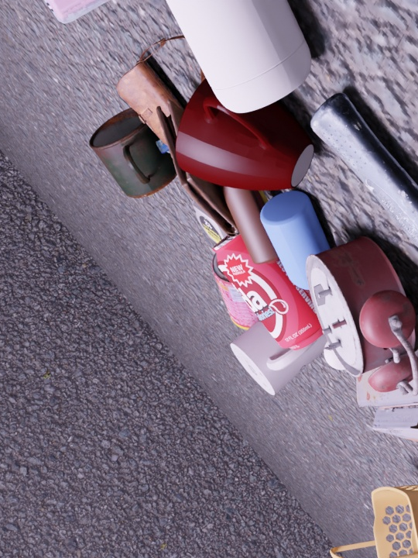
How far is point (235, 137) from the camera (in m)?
0.499
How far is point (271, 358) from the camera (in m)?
0.831
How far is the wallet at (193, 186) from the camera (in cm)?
69.3
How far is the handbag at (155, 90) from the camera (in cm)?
69.4
